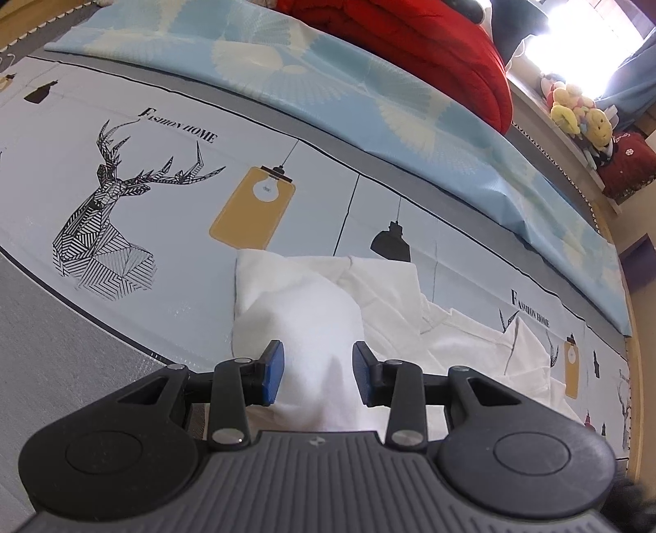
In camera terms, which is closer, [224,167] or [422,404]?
[422,404]

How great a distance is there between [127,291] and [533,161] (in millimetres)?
1154

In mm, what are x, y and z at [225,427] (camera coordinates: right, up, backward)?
(-22, -36, -63)

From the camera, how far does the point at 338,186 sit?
386 mm

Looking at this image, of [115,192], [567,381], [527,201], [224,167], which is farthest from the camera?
[527,201]

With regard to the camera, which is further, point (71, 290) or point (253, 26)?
point (253, 26)

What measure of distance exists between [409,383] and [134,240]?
0.276 metres

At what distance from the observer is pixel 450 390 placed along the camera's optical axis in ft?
0.280

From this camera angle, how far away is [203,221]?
29.4cm

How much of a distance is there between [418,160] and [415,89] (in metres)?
0.183

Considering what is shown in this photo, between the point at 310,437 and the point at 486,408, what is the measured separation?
46 mm

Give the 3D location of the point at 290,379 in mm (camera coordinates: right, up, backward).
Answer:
(-17, -61, -169)

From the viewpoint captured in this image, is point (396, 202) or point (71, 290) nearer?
point (71, 290)

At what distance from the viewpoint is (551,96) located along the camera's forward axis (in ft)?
3.171

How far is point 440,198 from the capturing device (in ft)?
1.526

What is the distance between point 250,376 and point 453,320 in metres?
0.322

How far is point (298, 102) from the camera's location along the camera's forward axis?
422 mm

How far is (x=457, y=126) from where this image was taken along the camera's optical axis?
53.5cm

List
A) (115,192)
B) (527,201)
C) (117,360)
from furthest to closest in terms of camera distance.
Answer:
(527,201) > (115,192) > (117,360)

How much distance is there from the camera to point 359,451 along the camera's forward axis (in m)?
0.057

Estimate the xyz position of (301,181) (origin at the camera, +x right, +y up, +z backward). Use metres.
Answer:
(-0.023, 0.115, -0.366)

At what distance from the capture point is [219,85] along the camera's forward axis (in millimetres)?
392

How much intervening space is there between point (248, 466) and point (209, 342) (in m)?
0.211
